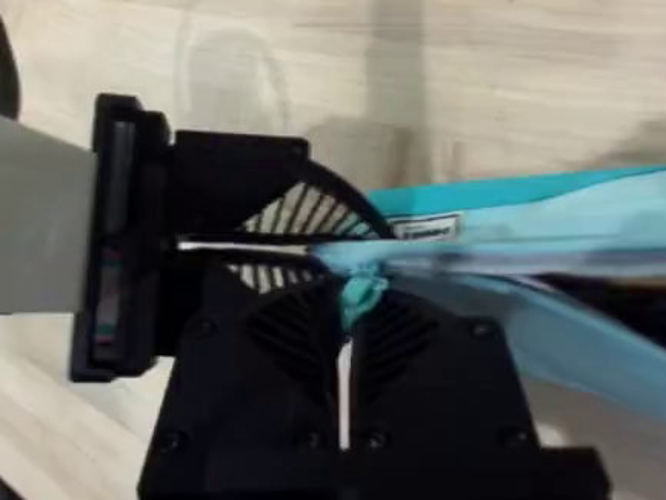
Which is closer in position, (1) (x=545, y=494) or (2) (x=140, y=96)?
(1) (x=545, y=494)

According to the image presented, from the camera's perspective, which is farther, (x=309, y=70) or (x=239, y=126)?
(x=239, y=126)

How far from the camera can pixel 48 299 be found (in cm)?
17.6

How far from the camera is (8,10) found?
0.497 metres

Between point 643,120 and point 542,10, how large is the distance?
2.81 inches

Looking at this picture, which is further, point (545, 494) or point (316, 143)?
point (316, 143)

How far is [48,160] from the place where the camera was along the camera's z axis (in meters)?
0.173

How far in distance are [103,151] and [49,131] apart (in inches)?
13.00

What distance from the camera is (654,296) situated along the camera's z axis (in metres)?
0.219

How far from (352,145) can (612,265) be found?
16.2cm

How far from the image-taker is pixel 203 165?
0.217 metres

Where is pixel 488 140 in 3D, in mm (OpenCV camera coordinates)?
(79, -56, 284)

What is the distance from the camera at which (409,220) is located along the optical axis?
0.268m

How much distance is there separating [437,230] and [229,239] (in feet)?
0.306

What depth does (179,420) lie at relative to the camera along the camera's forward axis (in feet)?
0.393

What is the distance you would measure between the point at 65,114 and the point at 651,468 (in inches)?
18.53

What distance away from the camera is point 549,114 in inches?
10.54

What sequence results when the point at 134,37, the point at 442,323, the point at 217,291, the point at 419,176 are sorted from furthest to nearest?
the point at 134,37 > the point at 419,176 > the point at 217,291 > the point at 442,323

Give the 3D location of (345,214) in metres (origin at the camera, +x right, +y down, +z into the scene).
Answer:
(0.005, -0.015, 0.235)

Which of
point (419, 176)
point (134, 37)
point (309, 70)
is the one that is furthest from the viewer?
point (134, 37)

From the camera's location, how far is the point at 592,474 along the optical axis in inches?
3.92

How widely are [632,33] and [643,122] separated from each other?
4.0cm

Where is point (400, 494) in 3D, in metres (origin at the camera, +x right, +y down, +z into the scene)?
(0.012, 0.042, 0.098)
